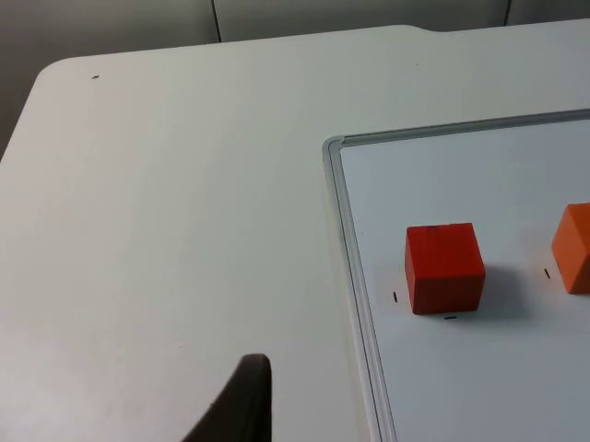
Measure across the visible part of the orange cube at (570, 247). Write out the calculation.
Physical span ≈ 7.0 cm
Edges: (570, 203), (570, 293)
Apparent span = 293 - 203 = 90 px
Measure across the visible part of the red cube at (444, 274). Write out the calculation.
Physical span ≈ 6.9 cm
Edges: (442, 225), (447, 312)
Apparent span = √((447 - 442)² + (312 - 225)²) = 87 px
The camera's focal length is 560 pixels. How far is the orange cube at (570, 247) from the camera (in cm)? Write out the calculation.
Distance from the camera = focal length · physical span / apparent span = 560 · 7.0 / 90 = 43.6 cm
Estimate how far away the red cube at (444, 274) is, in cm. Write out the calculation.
Distance from the camera = focal length · physical span / apparent span = 560 · 6.9 / 87 = 44.4 cm
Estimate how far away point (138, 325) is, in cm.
46.8
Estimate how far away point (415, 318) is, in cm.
44.7
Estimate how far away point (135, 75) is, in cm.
72.2
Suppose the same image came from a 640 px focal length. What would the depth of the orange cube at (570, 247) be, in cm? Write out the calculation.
Distance from the camera = focal length · physical span / apparent span = 640 · 7.0 / 90 = 49.8 cm
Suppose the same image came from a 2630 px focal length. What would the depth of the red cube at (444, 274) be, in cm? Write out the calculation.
Distance from the camera = focal length · physical span / apparent span = 2630 · 6.9 / 87 = 208.6 cm
